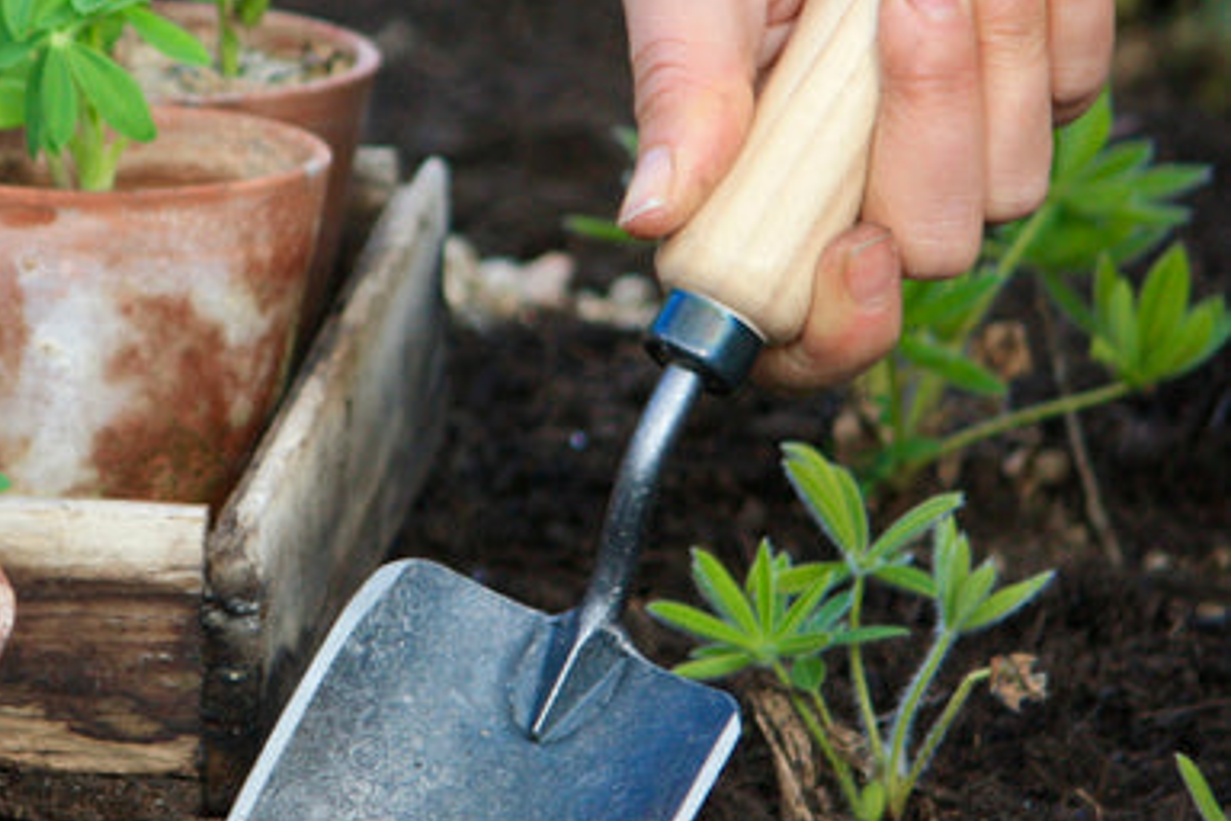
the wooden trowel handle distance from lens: 0.645 m
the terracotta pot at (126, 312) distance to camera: 0.665 m
